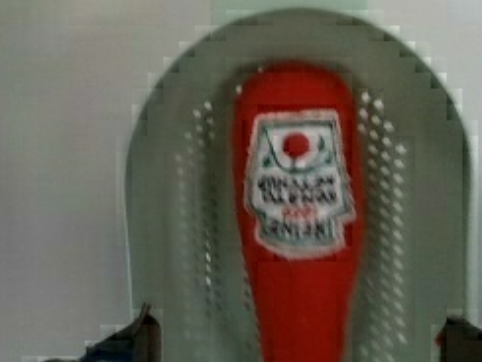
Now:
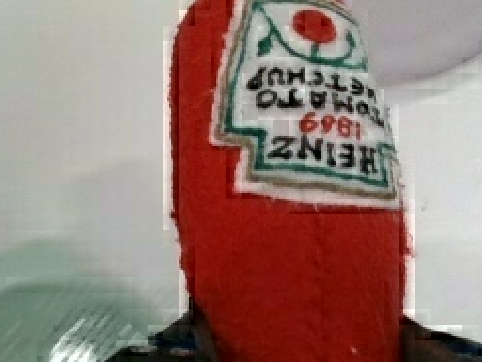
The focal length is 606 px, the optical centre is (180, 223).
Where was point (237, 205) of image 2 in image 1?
moved
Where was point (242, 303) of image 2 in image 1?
moved
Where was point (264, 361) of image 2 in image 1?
moved
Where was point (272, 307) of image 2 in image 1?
moved
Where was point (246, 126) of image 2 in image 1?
moved
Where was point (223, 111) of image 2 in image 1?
moved
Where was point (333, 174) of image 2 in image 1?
moved
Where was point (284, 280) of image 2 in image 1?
moved
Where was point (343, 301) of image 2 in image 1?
moved
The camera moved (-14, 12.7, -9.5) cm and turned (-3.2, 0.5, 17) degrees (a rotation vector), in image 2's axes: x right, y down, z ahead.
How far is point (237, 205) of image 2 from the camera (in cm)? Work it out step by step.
Same point in image 1: it moved, so can't triangulate
Depth by eye ≈ 14.4 cm
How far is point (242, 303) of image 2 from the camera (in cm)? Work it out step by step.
Same point in image 1: it moved, so can't triangulate
Depth by eye ≈ 14.0 cm
